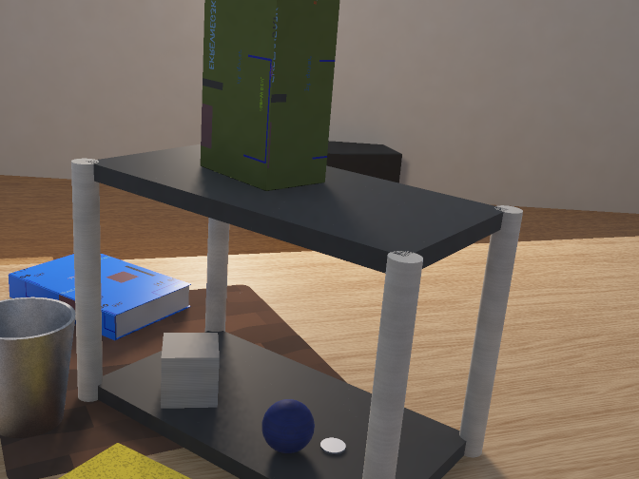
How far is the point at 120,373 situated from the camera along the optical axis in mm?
703

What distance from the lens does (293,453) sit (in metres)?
0.600

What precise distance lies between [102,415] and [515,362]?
0.442 meters

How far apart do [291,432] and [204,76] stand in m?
0.296

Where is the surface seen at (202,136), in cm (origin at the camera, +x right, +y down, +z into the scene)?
(-9.9, -8.7, 62.4)

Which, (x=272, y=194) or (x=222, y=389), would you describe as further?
(x=222, y=389)

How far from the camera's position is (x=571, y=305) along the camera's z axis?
39.07 inches

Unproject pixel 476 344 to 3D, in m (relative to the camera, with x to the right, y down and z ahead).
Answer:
(0.131, 0.087, 0.611)

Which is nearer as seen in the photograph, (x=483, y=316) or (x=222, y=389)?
(x=483, y=316)

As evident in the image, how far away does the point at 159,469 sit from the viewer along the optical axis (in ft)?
1.799

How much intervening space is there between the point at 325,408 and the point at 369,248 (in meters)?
0.253

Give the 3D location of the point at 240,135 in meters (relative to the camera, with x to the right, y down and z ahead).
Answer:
(-0.063, -0.082, 0.585)

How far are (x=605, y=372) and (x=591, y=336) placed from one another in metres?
0.093

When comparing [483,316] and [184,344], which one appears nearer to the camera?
[483,316]

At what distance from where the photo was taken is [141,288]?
860mm

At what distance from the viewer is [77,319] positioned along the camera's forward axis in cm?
65.6

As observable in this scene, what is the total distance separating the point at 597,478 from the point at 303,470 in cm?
25.4

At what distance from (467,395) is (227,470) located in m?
0.210

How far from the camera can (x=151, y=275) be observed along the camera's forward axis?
902mm

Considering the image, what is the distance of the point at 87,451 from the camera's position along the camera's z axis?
1.992ft

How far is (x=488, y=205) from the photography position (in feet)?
1.918
